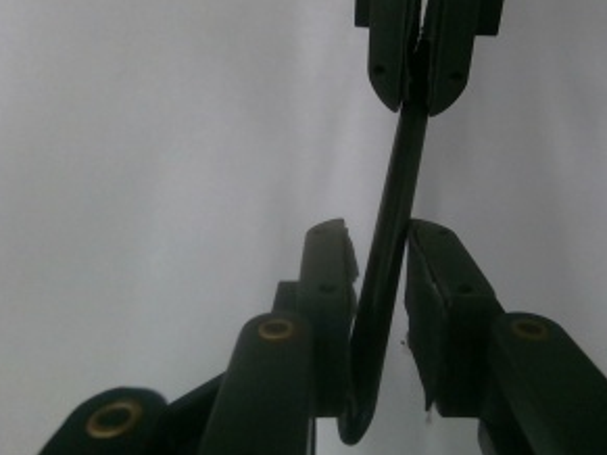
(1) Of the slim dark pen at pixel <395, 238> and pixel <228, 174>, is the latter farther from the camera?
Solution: Yes.
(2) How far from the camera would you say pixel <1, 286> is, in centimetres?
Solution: About 16.8 centimetres.
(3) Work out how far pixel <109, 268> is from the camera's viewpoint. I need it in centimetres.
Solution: About 16.7 centimetres.
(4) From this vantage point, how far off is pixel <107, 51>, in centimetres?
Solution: About 20.3 centimetres.
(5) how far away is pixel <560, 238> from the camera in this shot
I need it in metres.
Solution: About 0.158 metres.
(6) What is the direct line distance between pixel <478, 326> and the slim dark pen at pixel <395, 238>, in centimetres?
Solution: About 2.6 centimetres.
